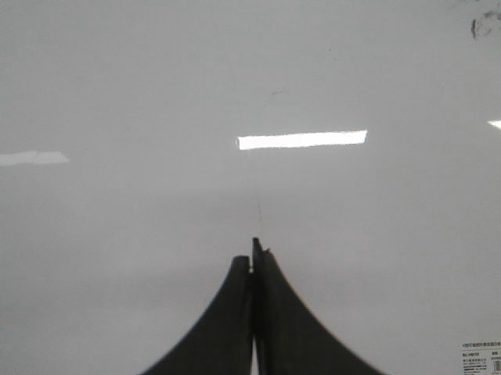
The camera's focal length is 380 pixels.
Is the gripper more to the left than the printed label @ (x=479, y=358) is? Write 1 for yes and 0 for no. 1
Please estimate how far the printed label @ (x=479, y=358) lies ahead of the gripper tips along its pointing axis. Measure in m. 0.12 m
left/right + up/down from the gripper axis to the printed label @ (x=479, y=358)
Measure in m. 0.16 m to the right; 0.15 m down
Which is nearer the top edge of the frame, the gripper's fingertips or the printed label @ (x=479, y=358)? the gripper's fingertips
